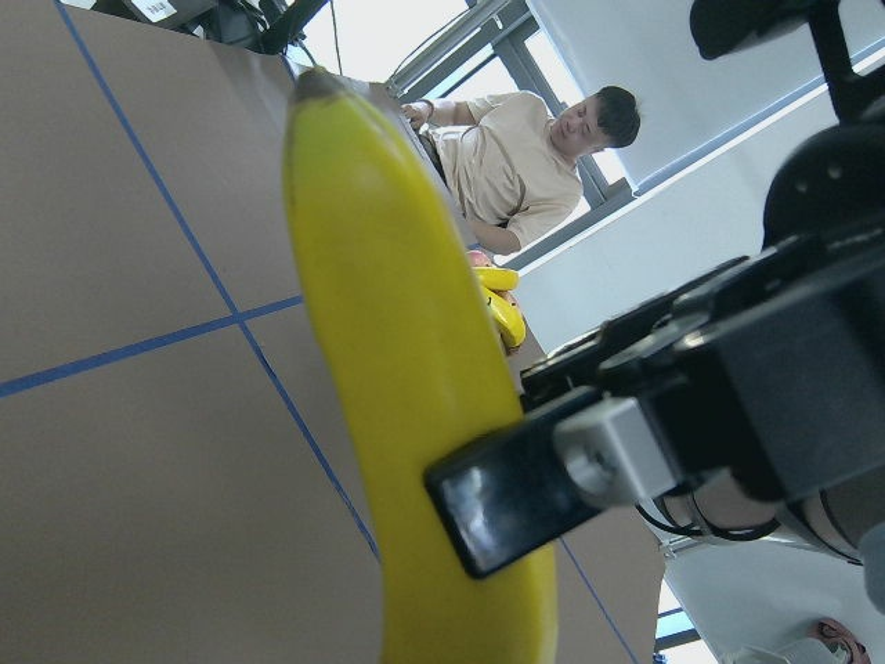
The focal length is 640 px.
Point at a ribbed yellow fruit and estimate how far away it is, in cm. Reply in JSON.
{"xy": [410, 346], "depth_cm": 13.7}
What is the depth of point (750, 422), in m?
0.113
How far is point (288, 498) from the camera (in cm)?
62.9
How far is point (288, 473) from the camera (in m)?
0.644
